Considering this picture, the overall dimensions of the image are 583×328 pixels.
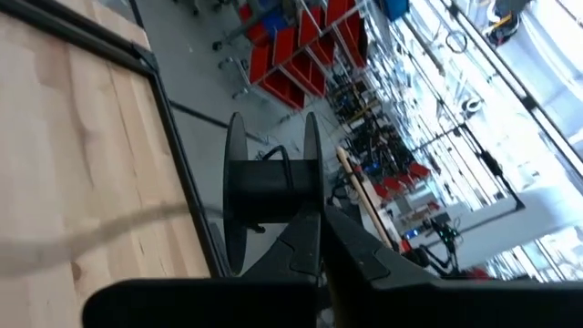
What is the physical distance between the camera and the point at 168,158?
1.979 feet

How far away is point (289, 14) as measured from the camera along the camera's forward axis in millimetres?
3183

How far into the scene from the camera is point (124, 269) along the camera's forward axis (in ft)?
1.341

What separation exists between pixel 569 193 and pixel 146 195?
165.06 inches

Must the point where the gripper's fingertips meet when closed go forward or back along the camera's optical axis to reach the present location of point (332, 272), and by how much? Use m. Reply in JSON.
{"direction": "back", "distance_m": 0.025}

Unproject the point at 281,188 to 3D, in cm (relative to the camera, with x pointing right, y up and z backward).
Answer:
(-0.5, -0.9, -12.5)

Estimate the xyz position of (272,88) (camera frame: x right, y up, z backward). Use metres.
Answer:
(-0.225, 0.866, -3.319)

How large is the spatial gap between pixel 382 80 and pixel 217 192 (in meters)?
3.410

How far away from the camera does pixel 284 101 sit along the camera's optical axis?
3.635 m

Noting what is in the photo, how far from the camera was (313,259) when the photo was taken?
6.5cm

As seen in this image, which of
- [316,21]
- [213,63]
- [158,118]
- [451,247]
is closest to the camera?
[158,118]

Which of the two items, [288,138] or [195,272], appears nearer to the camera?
[195,272]

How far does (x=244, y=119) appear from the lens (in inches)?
122.00

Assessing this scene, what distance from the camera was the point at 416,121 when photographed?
4.290 metres

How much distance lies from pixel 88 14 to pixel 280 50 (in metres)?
2.637

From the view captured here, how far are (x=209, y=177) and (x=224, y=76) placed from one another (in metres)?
1.535

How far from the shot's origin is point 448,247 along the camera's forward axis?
8.538 ft

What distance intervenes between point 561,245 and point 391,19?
299.2 cm

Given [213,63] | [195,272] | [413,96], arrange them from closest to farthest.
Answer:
[195,272]
[213,63]
[413,96]

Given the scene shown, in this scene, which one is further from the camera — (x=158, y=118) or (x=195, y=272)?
(x=158, y=118)

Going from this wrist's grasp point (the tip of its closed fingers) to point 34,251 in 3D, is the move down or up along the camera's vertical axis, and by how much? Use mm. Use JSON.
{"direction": "down", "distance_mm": 78}

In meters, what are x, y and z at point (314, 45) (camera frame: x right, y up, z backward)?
(0.223, 1.226, -2.988)

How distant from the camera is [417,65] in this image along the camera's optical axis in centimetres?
427.9

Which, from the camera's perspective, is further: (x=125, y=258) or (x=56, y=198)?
(x=125, y=258)

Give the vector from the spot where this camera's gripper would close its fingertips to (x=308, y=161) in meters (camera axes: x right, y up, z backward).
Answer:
(-0.004, 0.020, -0.021)

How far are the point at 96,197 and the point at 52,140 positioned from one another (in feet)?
0.323

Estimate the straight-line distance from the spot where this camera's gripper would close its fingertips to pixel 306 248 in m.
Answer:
0.039
